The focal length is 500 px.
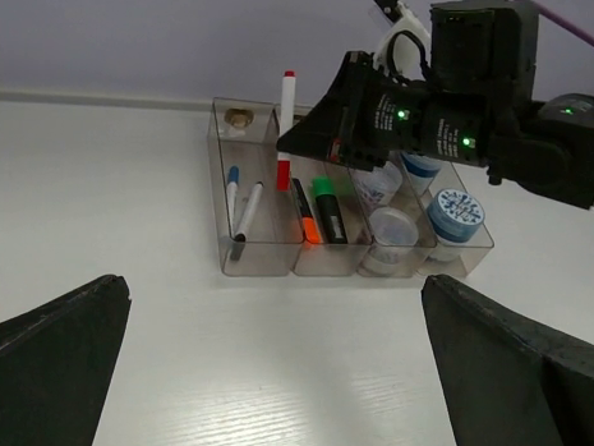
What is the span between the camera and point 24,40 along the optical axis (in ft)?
2.01

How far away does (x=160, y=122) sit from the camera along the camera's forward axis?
0.67 metres

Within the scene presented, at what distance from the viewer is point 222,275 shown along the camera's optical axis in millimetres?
528

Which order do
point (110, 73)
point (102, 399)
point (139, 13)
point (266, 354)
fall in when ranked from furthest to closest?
1. point (110, 73)
2. point (139, 13)
3. point (266, 354)
4. point (102, 399)

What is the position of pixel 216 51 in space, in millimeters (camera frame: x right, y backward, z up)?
(-111, -689, 235)

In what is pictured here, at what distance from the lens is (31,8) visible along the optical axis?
0.58 m

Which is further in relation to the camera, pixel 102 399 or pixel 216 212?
pixel 216 212

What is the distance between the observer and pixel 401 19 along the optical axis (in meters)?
0.41

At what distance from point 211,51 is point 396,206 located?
0.33 meters

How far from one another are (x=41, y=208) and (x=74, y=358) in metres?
0.46

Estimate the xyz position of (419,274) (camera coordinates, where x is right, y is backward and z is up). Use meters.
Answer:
(0.148, -0.603, -0.062)

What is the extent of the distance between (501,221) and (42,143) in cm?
61.3

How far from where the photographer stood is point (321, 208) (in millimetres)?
620

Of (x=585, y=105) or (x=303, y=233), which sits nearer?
(x=585, y=105)

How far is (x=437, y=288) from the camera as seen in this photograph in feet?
0.46

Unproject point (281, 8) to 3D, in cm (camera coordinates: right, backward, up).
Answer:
(-2.0, -66.4, 28.4)

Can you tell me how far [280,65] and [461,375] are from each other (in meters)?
0.67

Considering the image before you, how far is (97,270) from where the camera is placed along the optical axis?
492 mm

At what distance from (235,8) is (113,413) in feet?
1.65

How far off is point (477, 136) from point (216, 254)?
0.31 metres

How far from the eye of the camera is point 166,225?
1.811 ft

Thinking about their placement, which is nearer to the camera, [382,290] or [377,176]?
[382,290]

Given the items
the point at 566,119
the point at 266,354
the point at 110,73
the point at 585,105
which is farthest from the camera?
the point at 110,73
